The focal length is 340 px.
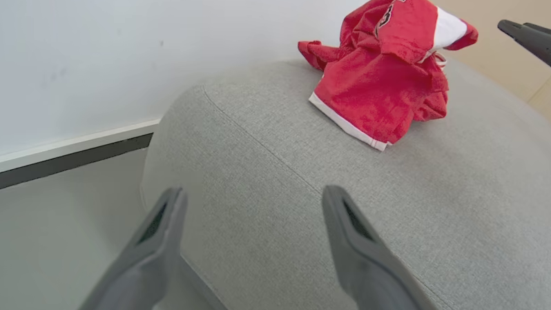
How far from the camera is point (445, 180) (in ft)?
1.358

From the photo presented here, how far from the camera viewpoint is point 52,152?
22.74 inches

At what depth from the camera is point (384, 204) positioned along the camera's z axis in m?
0.361

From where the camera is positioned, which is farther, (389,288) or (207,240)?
(207,240)

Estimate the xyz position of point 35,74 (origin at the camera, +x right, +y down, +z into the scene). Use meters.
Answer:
(-0.366, -0.124, 0.484)

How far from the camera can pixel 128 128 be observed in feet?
2.306

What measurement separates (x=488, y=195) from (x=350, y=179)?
184mm

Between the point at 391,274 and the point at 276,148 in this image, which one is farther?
the point at 276,148

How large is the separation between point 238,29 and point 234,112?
0.447 m

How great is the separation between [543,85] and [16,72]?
5.562 ft

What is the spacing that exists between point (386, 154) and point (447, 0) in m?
1.347

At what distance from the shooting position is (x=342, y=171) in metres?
0.377

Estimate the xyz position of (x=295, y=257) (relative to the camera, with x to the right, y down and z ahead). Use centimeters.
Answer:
(2.0, 10.9, 35.7)

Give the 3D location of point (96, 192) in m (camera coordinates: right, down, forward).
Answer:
(-0.350, 0.073, 0.627)

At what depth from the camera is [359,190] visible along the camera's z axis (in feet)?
1.204

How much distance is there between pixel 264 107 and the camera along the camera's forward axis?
1.374 feet

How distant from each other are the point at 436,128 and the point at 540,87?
1207 millimetres

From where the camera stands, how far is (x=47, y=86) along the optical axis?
510 mm

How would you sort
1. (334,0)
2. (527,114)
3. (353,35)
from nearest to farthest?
(353,35), (527,114), (334,0)

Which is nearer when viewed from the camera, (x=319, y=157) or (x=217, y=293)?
(x=319, y=157)

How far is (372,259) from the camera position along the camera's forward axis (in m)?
0.079

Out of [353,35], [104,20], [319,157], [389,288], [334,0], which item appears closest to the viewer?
[389,288]

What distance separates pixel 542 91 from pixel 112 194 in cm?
158.9
